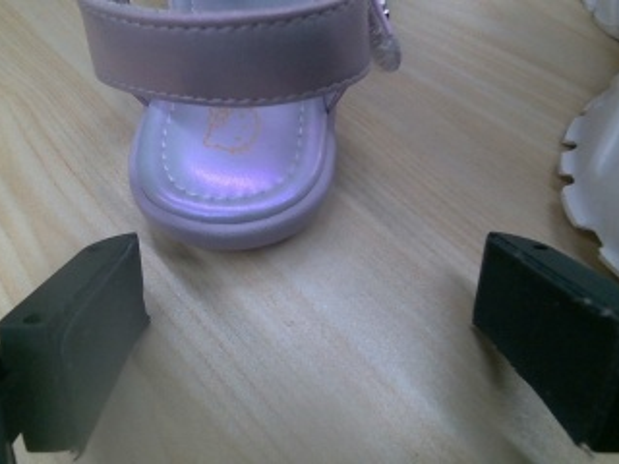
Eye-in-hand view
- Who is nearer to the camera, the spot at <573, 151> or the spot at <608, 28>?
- The spot at <573, 151>.
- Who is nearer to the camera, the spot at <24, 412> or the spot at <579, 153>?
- The spot at <24, 412>.
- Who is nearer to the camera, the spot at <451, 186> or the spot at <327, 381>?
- The spot at <327, 381>.
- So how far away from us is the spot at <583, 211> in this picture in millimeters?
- 114 millimeters.
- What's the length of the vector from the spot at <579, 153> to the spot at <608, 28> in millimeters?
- 71 millimeters.
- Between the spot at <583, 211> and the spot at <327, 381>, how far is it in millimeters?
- 79 millimeters.
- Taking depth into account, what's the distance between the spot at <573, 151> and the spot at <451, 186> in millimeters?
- 36 millimeters.
